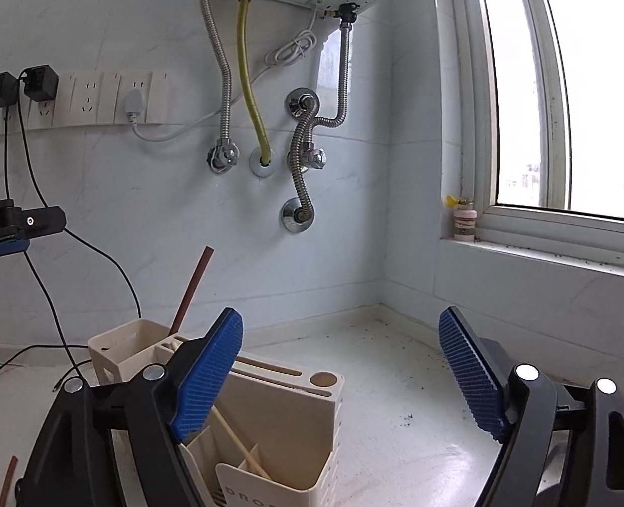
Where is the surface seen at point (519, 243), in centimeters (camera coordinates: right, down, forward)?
(36.0, -1.2, 45.0)

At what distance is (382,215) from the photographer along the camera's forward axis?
2.174 feet

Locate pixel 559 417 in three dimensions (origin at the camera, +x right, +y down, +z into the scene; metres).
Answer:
(0.064, 0.046, 0.053)

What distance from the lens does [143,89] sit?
0.39 meters

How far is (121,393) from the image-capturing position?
69 mm

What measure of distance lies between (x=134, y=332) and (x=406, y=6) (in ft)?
2.62

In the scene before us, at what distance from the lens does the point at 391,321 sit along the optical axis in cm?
66.3

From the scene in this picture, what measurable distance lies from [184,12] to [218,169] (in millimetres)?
303

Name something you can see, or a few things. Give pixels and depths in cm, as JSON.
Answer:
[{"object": "yellow corrugated hose", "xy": [245, 66], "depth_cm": 41.5}]

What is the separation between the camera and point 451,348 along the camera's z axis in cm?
9.8

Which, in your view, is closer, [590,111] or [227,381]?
[227,381]

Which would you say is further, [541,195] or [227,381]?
[541,195]

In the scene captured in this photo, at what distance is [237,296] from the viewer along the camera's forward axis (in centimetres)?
54.8

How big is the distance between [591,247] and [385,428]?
409mm

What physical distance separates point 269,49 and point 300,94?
106mm

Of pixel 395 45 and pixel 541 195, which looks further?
pixel 395 45

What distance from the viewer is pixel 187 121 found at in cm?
44.0

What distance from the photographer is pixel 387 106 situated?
0.61m
